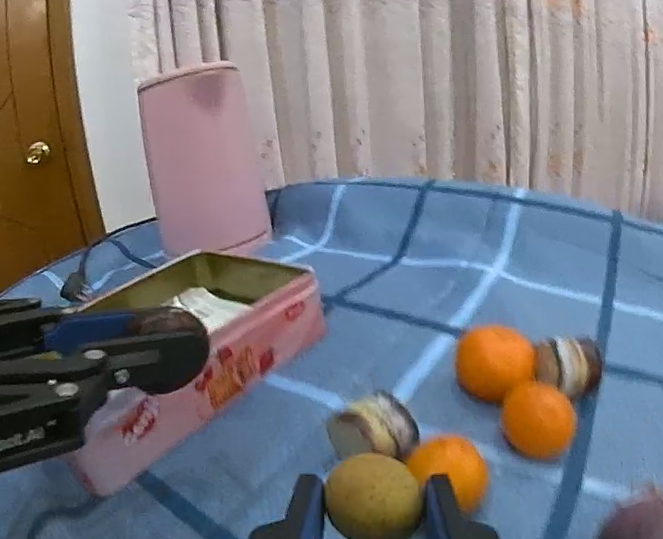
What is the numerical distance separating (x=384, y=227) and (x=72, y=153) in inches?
37.89

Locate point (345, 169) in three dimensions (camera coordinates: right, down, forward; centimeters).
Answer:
(3.6, -29.5, 129.5)

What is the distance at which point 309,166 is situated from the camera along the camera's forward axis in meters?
1.23

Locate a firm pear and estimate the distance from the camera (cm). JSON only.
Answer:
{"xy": [374, 499], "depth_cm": 9.7}

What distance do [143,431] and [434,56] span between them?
1.39 meters

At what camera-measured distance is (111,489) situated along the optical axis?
0.20 m

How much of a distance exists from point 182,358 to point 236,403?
10.2cm

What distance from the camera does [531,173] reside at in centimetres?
159.2

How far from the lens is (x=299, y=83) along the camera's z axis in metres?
1.15

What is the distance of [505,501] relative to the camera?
169 mm

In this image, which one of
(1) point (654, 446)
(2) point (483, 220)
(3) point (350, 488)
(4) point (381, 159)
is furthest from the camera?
(4) point (381, 159)

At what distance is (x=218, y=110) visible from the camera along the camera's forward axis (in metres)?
0.46

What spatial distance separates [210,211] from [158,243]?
14.6 centimetres

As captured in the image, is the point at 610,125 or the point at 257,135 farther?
the point at 610,125

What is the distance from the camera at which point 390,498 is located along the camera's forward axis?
3.84 inches

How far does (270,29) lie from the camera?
1.08 meters

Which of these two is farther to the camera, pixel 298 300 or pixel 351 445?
pixel 298 300

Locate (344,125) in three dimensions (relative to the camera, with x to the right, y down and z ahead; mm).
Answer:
(30, -421, 1257)
